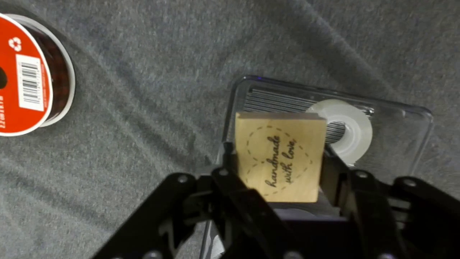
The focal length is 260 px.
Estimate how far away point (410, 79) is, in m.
0.210
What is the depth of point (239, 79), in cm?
22.2
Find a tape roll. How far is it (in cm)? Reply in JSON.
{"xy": [332, 109], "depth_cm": 21.3}
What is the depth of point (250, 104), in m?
0.226
